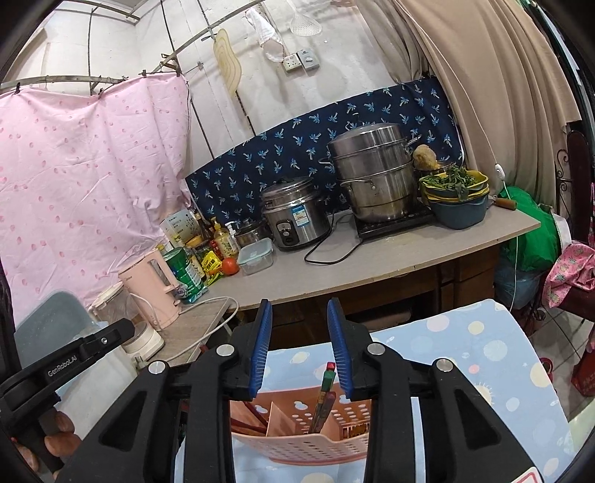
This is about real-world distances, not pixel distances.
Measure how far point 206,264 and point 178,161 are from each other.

599 millimeters.

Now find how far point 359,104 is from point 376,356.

1090 millimeters.

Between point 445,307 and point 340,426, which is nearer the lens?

Point 340,426.

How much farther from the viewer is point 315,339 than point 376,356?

791 millimeters.

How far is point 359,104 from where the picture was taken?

872 millimeters.

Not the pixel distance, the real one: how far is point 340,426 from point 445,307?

685 millimeters.

